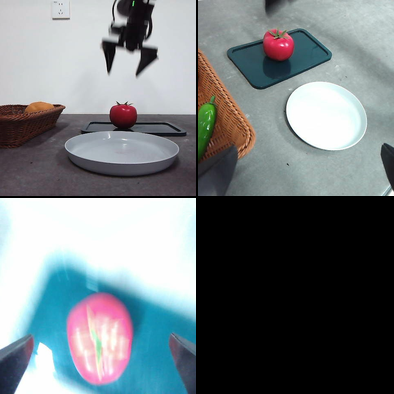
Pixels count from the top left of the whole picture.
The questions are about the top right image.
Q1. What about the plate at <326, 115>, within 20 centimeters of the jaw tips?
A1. no

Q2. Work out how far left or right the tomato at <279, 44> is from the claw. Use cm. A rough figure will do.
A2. Maybe 8 centimeters to the left.

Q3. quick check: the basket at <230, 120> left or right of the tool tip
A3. That's left.

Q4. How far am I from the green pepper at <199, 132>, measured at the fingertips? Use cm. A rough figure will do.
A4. Around 29 centimeters to the green pepper at <199, 132>.

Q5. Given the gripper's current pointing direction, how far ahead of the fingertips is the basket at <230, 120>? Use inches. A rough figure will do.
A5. 9 inches along the approach axis.

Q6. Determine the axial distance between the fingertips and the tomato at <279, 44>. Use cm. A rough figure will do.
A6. Roughly 41 centimeters.

